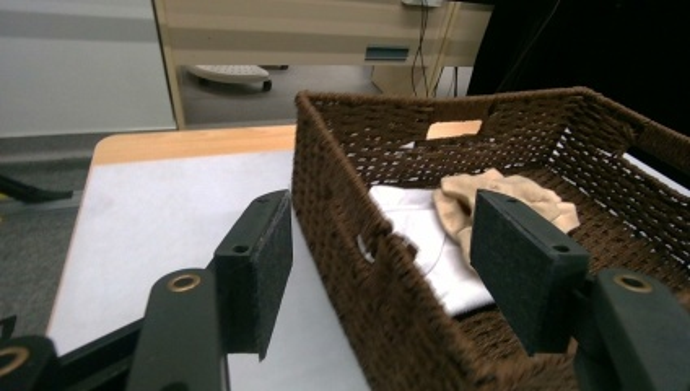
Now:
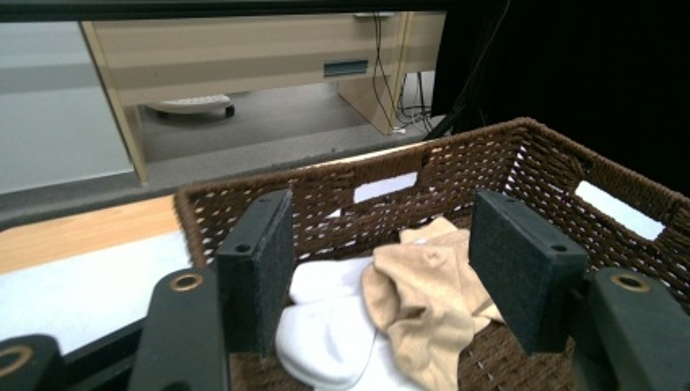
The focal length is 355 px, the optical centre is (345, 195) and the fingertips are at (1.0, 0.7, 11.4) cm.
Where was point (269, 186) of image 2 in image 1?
[365, 105]
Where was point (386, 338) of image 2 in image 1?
[454, 243]
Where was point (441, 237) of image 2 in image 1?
[498, 179]
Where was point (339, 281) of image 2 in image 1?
[409, 200]
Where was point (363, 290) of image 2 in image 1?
[436, 205]
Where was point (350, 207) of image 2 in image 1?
[423, 142]
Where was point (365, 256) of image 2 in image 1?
[427, 189]
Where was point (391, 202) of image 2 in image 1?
[456, 145]
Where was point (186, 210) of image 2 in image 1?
[309, 106]
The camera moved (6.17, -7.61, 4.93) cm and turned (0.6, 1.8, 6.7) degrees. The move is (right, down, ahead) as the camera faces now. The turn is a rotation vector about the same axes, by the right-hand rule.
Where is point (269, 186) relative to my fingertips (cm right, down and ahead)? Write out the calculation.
Same point in image 1: (365, 105)
Lens distortion: small
Without the rotation = (365, 105) rotated by (-0.6, -1.8, -6.7) degrees = (343, 108)
Shift in y = 108 - 186 = -78 px
Pixels from centre = 108 - 195 = -87 px
Depth = (focal length * move down - pixels from centre * move ahead) / shift = (355 * (-7.61) - (-87) * 4.93) / (-78) = (-2701.55 - (-428.91)) / (-78) = -2272.64 / (-78) = 29.1 cm
Right of the camera = (x - centre x) * depth / focal length = (269 - 345) * 29.1 / 355 = -6.2 cm
Down from the camera = (y - centre y) * depth / focal length = (186 - 195) * 29.1 / 355 = -0.7 cm
From the fingertips = (right, down, depth) - fingertips = (-6.2, -0.7, 29.1) - (1.0, 0.7, 11.4) = (-7.2, -1.4, 17.7) cm
Between the fingers? no
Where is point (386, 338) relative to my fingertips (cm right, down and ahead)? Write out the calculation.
Same point in image 1: (454, 243)
Lens distortion: small
Without the rotation = (454, 243) rotated by (-0.6, -1.8, -6.7) degrees = (447, 234)
Shift in y = 234 - 338 = -104 px
Pixels from centre = 234 - 195 = 39 px
Depth = (focal length * move down - pixels from centre * move ahead) / shift = (355 * (-7.61) - 39 * 4.93) / (-104) = (-2701.55 - 192.27) / (-104) = -2893.82 / (-104) = 27.8 cm
Right of the camera = (x - centre x) * depth / focal length = (386 - 345) * 27.8 / 355 = 3.2 cm
Down from the camera = (y - centre y) * depth / focal length = (338 - 195) * 27.8 / 355 = 11.2 cm
From the fingertips = (right, down, depth) - fingertips = (3.2, 11.2, 27.8) - (1.0, 0.7, 11.4) = (2.2, 10.5, 16.4) cm
Between the fingers? no
